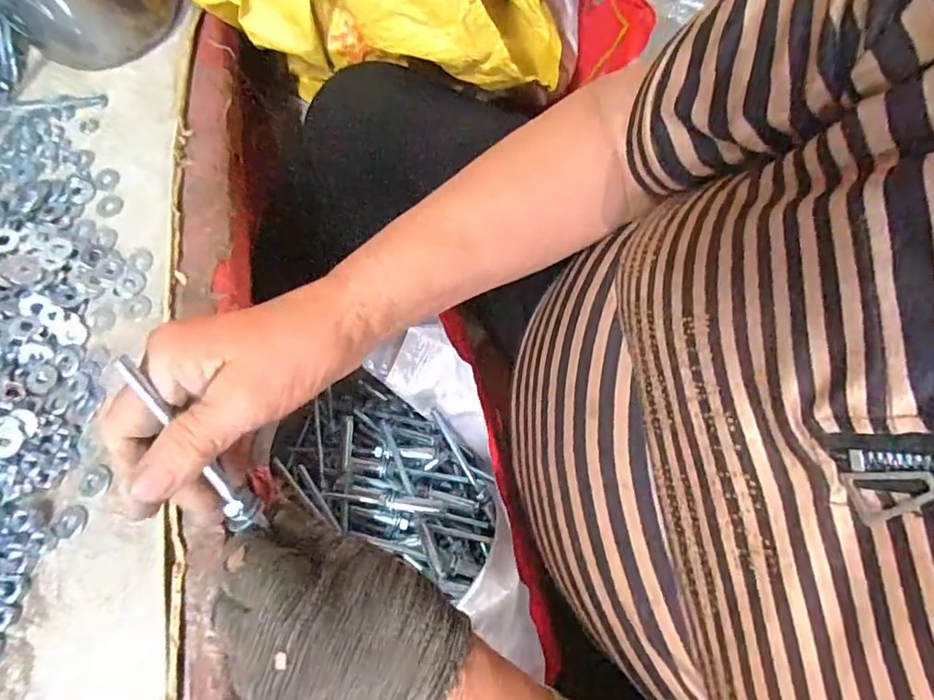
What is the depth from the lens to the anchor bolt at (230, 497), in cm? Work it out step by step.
Edge pixels: (127, 357), (249, 529)
True size across the view: about 9.7 cm
Size in pixels = sqrt((249 - 127)^2 + (529 - 357)^2) = 211 px
Focal length: about 530 px
Depth = focal length * true size / size in pixels = 530 * 9.7 / 211 = 24.4 cm
